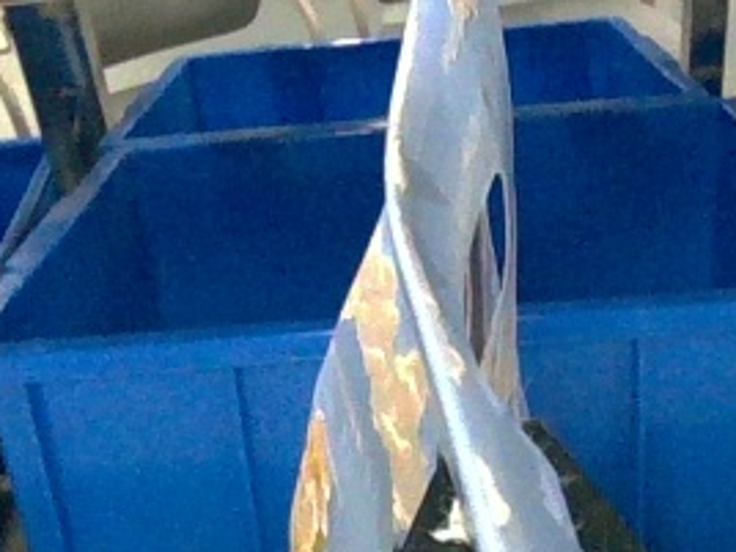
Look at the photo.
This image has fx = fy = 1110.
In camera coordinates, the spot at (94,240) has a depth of 28.6 inches.
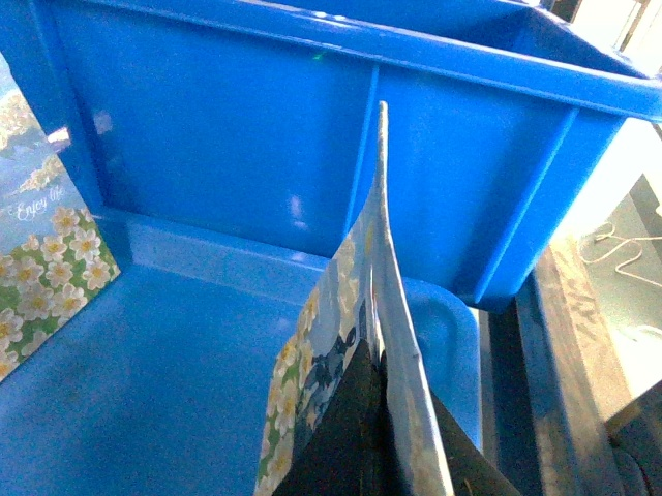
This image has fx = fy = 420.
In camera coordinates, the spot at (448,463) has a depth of 2.5 inches.
